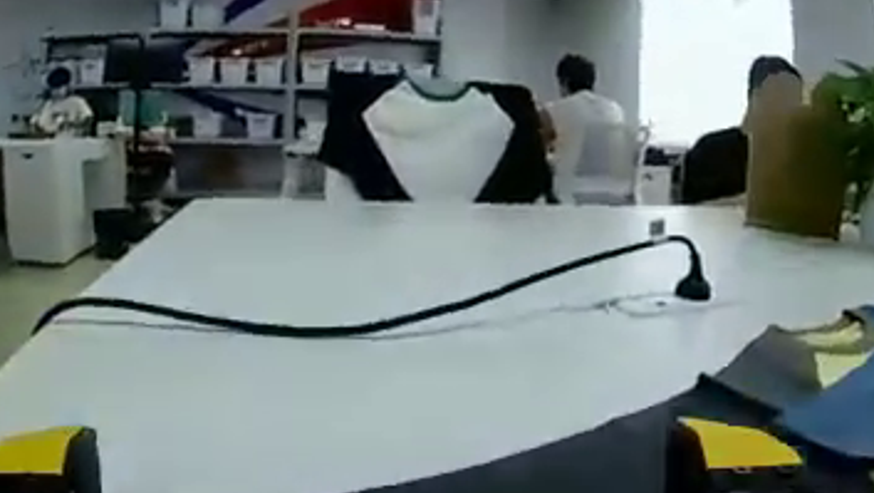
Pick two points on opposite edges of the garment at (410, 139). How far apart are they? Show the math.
Actual size: about 45.8 cm
Edges: (326, 134), (543, 149)
Size in pixels = sqrt((543 - 326)^2 + (149 - 134)^2) = 218 px
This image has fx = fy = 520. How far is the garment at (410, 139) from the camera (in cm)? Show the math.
Distance from the camera = focal length * actual size / size in pixels = 520 * 45.8 / 218 = 109.2 cm
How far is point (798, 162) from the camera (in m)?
0.768
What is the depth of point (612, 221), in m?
0.820
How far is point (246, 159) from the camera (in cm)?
501.2
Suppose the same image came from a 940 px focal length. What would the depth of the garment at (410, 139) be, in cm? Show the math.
Distance from the camera = focal length * actual size / size in pixels = 940 * 45.8 / 218 = 197.5 cm
